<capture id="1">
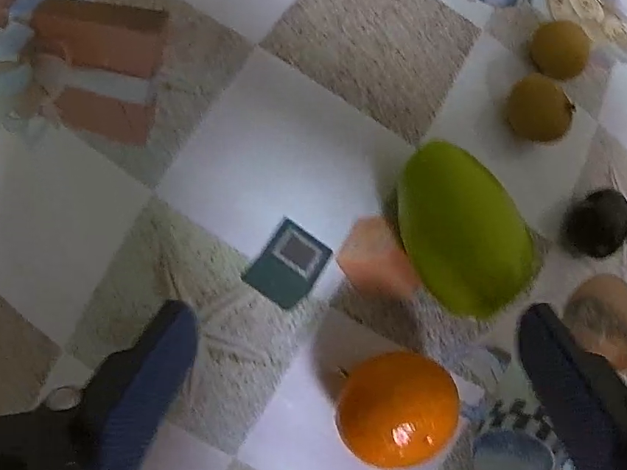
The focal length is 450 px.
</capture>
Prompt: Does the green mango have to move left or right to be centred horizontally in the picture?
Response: left

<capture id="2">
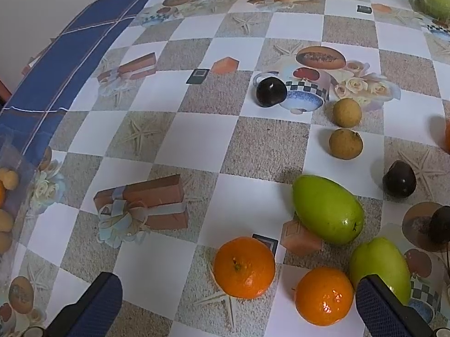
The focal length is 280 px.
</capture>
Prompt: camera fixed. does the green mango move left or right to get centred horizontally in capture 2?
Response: left

